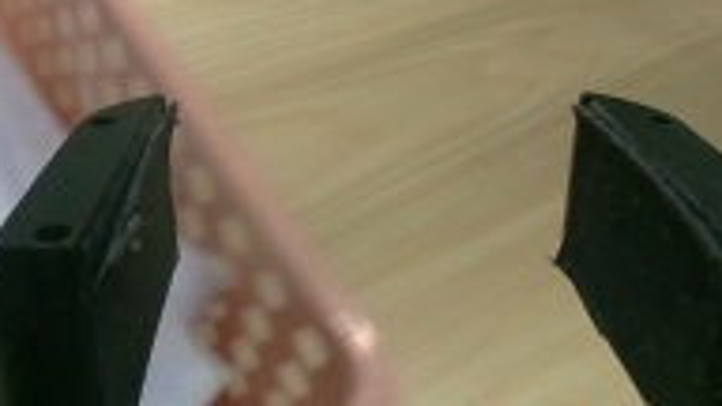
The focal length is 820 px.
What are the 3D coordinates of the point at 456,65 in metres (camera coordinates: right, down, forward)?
(0.039, -0.057, 0.336)

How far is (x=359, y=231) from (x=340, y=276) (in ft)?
0.06

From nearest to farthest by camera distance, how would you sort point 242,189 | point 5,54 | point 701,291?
point 701,291 < point 242,189 < point 5,54

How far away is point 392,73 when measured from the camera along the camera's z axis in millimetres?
324

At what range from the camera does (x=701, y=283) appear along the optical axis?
0.08 meters

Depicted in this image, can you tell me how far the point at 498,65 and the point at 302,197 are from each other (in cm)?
11.3

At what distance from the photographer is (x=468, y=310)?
0.27 meters

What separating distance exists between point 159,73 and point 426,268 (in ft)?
0.40

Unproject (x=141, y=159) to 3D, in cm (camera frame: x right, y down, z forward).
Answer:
(-2.4, -0.5, 8.6)

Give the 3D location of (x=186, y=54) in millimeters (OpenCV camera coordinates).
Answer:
(-67, -57, 303)

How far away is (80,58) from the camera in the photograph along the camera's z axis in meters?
0.23

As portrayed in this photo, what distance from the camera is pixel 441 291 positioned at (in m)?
0.27

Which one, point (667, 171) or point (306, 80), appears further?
point (306, 80)

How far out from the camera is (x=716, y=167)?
0.09 meters

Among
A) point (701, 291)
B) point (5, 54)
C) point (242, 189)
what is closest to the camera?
point (701, 291)

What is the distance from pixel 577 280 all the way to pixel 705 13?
13.47 inches

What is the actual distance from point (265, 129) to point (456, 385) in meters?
0.11

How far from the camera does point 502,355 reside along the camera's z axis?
10.46 inches

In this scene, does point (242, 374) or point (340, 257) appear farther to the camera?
point (340, 257)

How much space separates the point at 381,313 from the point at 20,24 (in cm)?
15.2

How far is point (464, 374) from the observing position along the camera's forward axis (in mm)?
259

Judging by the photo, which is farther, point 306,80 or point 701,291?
point 306,80

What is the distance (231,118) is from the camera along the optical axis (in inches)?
11.46
